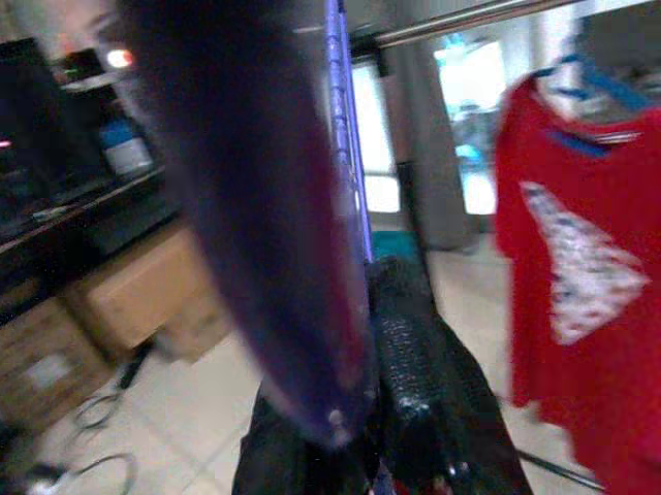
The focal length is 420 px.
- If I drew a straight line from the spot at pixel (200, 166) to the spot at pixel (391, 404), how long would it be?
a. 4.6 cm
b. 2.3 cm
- a.
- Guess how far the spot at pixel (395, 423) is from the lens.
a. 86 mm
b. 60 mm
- b.
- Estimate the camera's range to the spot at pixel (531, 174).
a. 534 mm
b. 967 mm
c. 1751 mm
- a.
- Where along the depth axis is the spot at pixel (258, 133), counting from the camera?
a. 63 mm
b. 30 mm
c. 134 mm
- a.
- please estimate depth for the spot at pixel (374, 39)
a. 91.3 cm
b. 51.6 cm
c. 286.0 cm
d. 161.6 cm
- b.
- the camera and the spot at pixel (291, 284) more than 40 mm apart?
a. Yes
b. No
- a.
